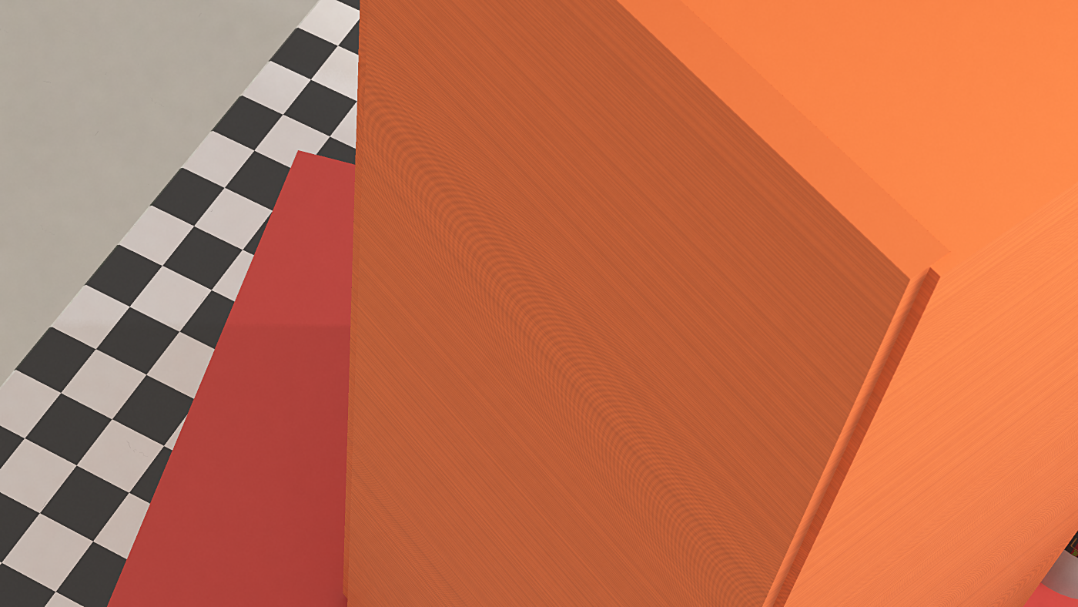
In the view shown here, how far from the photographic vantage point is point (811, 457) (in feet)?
1.711

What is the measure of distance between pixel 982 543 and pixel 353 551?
1.013ft

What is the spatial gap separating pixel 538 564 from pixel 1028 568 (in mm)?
297

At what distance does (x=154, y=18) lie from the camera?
7.067 ft

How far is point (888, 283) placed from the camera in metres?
0.452

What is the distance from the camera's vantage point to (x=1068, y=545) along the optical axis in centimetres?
100.4

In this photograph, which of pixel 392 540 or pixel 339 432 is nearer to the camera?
pixel 392 540

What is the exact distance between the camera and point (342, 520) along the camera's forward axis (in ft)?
3.349

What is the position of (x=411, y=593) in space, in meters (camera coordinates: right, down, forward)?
(-0.059, 0.134, 0.872)

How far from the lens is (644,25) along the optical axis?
48.2 centimetres

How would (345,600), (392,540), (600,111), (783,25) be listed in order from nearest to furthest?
(783,25) → (600,111) → (392,540) → (345,600)

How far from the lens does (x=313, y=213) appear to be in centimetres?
113.4

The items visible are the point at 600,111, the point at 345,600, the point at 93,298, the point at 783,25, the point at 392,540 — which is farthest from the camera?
the point at 93,298

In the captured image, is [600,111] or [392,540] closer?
[600,111]

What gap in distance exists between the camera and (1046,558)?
922 millimetres

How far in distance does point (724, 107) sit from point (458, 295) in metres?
0.208

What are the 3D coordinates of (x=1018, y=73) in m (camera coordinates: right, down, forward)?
(0.123, -0.059, 0.486)

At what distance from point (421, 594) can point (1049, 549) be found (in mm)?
304

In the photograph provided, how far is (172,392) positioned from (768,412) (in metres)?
0.592

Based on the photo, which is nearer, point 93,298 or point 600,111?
point 600,111

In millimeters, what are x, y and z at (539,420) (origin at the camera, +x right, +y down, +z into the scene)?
(0, 41, 657)

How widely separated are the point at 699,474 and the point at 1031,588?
1.464ft

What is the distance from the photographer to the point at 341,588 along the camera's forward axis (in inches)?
39.30
